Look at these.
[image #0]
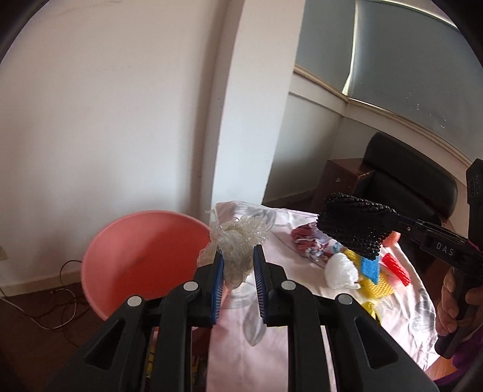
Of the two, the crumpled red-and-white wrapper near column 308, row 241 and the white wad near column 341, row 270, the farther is the crumpled red-and-white wrapper.
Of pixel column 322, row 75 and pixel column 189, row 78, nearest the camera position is pixel column 189, row 78.
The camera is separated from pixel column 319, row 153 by 1406 millimeters.
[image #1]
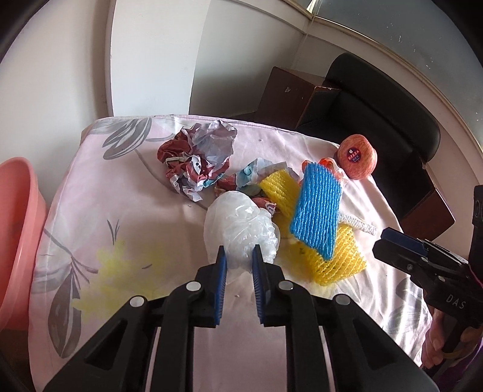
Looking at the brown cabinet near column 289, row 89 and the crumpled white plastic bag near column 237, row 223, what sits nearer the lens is the crumpled white plastic bag.
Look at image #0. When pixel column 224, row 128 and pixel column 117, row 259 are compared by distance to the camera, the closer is pixel column 117, row 259.
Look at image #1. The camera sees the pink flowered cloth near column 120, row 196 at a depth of 160 millimeters.
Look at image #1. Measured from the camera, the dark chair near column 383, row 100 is 661 millimeters away.
